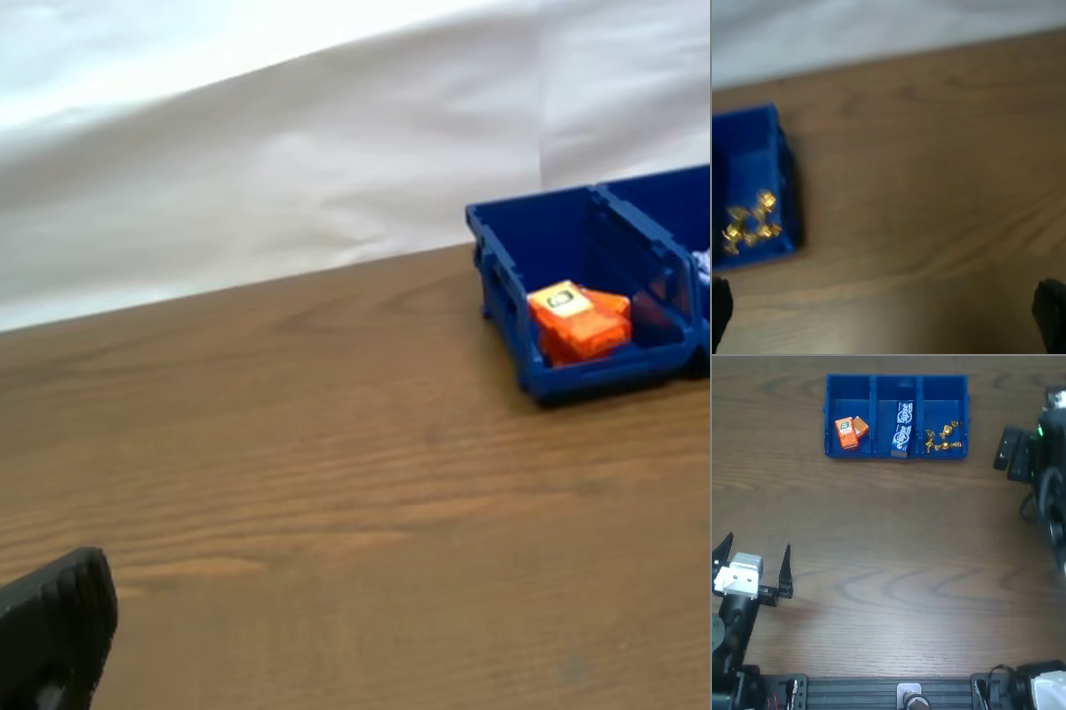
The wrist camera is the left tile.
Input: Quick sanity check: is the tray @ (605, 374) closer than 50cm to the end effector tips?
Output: Yes
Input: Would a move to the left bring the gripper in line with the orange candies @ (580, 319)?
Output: No
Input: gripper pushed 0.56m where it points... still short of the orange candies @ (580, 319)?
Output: No
